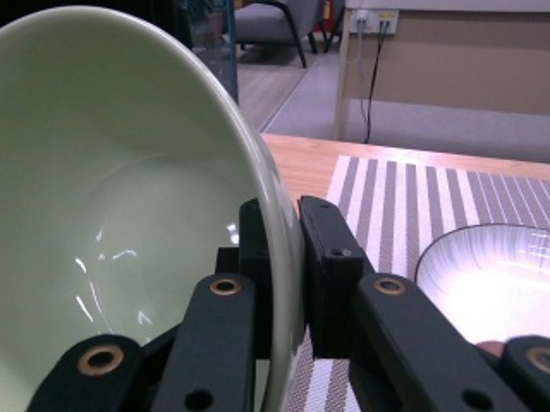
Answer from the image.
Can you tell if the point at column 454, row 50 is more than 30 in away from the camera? Yes.
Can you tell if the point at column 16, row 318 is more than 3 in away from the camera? Yes.
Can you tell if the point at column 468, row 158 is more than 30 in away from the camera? No.
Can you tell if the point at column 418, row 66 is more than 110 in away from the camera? No.
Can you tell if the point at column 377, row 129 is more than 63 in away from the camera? Yes.
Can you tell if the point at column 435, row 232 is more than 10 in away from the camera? Yes.
